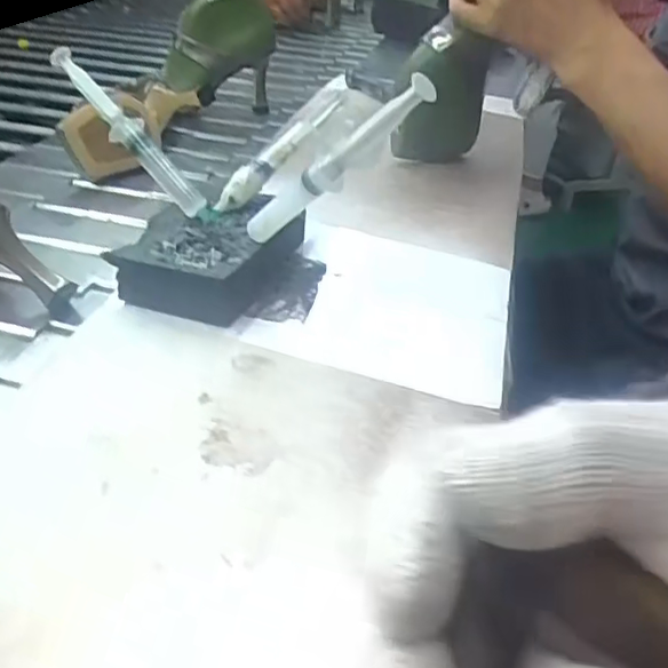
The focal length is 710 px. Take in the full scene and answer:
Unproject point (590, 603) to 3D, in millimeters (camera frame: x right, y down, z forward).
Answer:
(60, 63, 166)

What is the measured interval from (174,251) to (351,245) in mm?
177

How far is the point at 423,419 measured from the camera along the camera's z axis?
0.373 metres

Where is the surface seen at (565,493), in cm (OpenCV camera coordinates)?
(4.8, 3.3, 14.7)

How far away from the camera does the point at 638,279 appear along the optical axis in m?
0.781

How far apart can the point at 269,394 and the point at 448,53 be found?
0.414 meters

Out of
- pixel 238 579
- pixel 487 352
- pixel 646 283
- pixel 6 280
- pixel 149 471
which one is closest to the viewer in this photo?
pixel 238 579

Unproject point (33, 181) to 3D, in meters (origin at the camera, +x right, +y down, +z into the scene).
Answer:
(-0.309, -0.157, 0.726)

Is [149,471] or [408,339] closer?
[149,471]

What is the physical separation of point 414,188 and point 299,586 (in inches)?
17.81

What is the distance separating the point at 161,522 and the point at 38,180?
1.792ft

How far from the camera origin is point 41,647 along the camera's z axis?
255 mm

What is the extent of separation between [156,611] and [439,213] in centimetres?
41.9

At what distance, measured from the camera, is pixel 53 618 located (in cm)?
26.4

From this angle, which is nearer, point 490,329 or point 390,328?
point 490,329

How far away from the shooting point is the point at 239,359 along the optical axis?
0.404 metres

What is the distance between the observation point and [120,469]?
32.6 centimetres

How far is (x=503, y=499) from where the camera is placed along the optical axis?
0.145 m

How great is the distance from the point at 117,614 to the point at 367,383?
0.583ft

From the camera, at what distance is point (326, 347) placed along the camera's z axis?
712 mm

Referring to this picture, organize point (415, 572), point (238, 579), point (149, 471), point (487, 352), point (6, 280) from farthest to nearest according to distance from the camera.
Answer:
point (487, 352), point (6, 280), point (149, 471), point (238, 579), point (415, 572)

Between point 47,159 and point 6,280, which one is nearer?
point 6,280

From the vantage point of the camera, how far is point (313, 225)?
571mm
